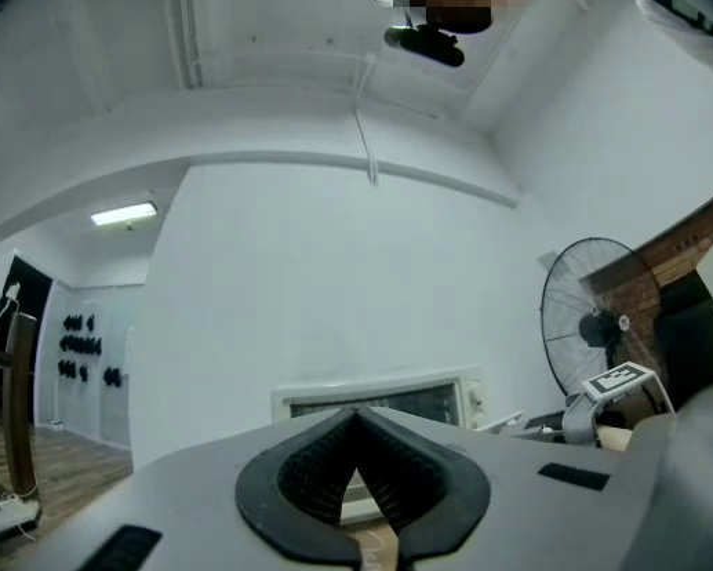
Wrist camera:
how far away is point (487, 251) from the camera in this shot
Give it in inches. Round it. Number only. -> 44
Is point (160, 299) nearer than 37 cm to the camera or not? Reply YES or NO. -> NO.
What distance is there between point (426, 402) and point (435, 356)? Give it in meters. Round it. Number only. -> 0.46
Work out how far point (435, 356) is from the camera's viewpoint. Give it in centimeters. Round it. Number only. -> 78
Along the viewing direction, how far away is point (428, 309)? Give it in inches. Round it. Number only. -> 34
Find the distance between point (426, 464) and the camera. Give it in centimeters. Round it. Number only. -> 6
